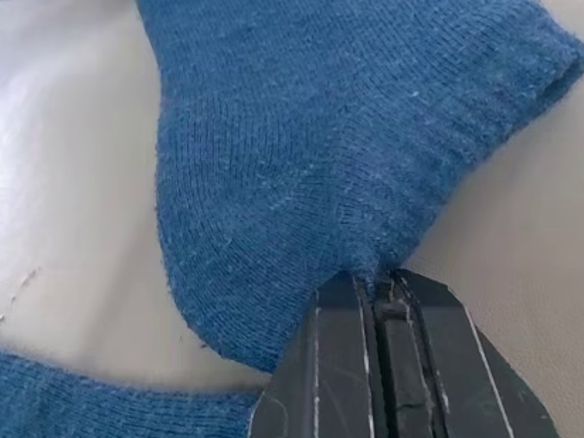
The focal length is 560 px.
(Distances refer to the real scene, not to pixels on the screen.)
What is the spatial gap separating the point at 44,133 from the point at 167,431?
0.368 feet

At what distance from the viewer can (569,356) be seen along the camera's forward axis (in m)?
0.089

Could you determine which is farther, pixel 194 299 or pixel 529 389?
pixel 194 299

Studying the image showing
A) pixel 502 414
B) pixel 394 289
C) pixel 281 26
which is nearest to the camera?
pixel 502 414

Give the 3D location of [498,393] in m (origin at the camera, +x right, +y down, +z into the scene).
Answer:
(0.023, 0.020, 0.062)

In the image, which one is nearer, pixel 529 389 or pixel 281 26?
pixel 529 389

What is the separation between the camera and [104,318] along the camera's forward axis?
0.126 meters

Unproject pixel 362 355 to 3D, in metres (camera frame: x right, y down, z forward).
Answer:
(0.008, 0.016, 0.066)

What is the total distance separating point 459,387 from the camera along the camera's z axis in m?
0.063

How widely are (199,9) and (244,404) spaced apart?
98mm

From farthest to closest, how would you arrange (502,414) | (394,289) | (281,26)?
(281,26)
(394,289)
(502,414)

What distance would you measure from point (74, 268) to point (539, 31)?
0.115m

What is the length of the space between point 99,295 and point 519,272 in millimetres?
91

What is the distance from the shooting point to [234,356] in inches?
3.78

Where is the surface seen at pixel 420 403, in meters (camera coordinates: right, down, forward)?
(0.015, 0.021, 0.063)

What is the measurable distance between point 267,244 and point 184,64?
5.7cm

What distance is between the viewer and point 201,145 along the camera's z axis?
4.66 inches

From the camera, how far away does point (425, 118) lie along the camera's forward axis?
3.93 inches

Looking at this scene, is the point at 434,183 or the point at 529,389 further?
the point at 434,183

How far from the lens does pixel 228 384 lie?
0.098 meters

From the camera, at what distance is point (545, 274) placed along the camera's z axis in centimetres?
9.6

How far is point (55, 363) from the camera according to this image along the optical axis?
0.125 m

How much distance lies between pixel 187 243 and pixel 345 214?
1.25 inches
